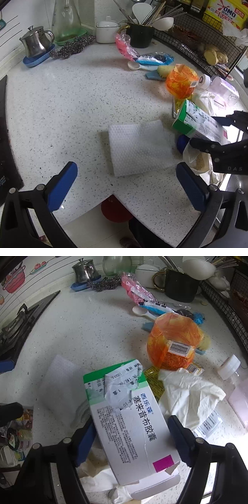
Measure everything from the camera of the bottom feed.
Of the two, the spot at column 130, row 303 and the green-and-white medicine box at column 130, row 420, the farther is the spot at column 130, row 303.
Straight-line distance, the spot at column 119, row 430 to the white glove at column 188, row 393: eight centimetres.
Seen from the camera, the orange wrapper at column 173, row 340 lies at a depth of ten centimetres.
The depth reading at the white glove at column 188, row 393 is ten centimetres.
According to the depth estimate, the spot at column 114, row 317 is twenty centimetres from the camera.
